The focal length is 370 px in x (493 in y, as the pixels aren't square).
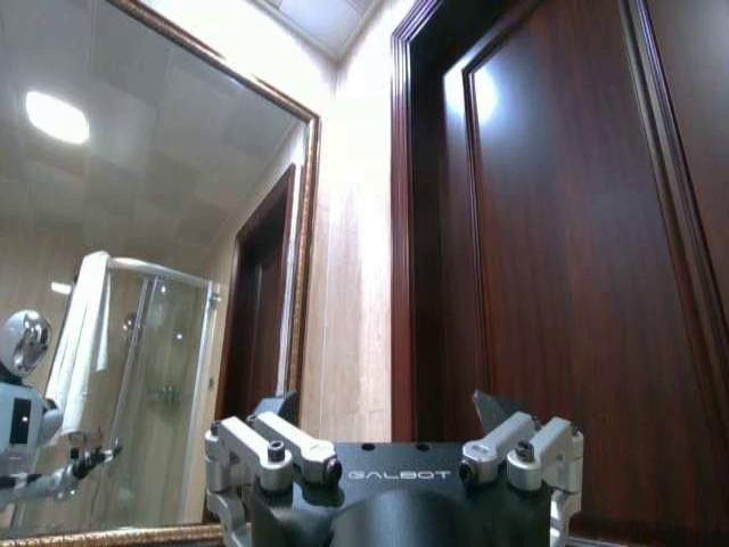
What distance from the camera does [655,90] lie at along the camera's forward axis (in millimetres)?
698

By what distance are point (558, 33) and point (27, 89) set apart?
1.12m

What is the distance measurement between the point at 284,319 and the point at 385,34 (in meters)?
0.85

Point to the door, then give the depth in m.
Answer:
[568,262], 0.758 m

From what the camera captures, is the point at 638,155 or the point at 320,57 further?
the point at 320,57

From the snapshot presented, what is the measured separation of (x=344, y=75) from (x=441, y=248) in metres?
0.81

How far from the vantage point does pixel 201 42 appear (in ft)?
4.08

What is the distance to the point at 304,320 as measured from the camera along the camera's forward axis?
125.0 centimetres

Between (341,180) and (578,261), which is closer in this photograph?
(578,261)

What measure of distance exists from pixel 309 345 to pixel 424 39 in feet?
2.72

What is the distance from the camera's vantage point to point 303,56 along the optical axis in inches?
59.97

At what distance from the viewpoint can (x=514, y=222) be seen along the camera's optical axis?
87.9 centimetres

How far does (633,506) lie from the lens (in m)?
0.59

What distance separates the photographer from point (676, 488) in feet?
1.82

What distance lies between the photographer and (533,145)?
88.3 centimetres

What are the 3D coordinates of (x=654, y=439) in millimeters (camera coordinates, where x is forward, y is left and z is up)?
(588, -460, -196)

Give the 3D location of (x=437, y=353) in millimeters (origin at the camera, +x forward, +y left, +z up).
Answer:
(946, -180, -147)
